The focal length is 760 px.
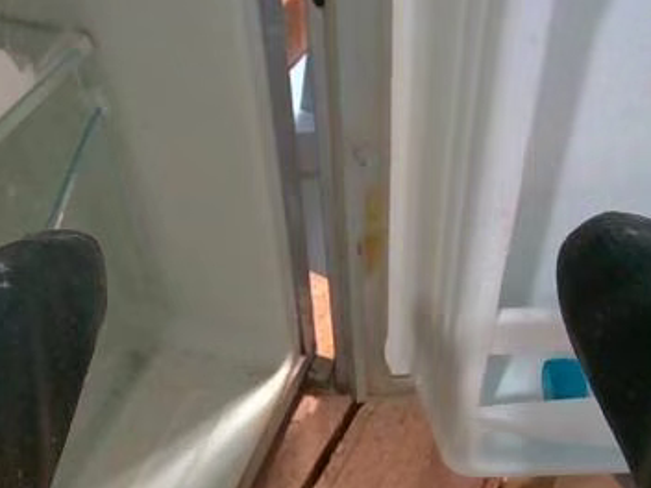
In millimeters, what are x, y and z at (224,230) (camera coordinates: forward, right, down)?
(389, -52, -7)

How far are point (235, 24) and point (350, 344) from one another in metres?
0.214

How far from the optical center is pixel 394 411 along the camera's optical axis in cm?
49.5

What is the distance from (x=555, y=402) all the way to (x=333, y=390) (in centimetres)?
20.2

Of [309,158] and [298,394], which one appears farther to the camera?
[298,394]

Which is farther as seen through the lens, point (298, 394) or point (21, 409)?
point (298, 394)

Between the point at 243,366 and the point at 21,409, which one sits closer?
the point at 21,409

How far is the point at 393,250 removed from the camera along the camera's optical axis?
32.3 centimetres

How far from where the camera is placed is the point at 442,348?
0.305 m

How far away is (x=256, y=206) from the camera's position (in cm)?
36.9

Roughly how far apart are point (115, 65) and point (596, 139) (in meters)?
0.204

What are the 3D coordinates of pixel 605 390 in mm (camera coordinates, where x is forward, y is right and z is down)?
(93, 34, 18)

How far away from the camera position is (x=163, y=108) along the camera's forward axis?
0.337m

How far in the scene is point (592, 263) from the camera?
0.310 feet

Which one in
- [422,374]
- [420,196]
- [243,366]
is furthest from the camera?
[243,366]

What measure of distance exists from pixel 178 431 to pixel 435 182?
0.810 ft

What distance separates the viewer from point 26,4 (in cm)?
31.2

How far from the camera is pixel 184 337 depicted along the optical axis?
18.19 inches

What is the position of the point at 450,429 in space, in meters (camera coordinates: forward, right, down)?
(0.336, 0.054, 0.081)

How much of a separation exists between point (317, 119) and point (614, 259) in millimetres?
240

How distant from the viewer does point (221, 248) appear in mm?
400

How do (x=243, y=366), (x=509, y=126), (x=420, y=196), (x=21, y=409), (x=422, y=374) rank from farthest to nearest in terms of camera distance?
(x=243, y=366) → (x=422, y=374) → (x=420, y=196) → (x=509, y=126) → (x=21, y=409)

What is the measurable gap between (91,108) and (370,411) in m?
0.268
